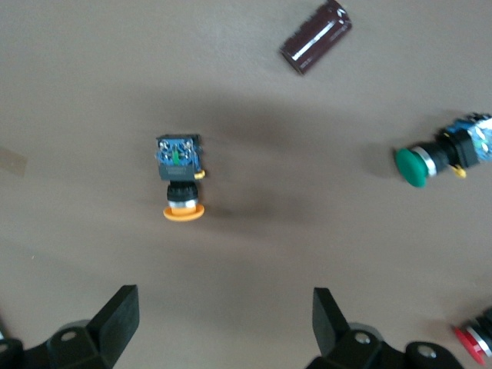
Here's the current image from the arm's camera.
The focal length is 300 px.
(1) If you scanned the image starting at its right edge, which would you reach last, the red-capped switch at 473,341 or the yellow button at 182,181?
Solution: The yellow button.
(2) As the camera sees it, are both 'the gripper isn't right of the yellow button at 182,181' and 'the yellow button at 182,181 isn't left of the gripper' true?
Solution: No.
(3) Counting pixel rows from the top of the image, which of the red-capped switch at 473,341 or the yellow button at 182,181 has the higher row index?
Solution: The red-capped switch.
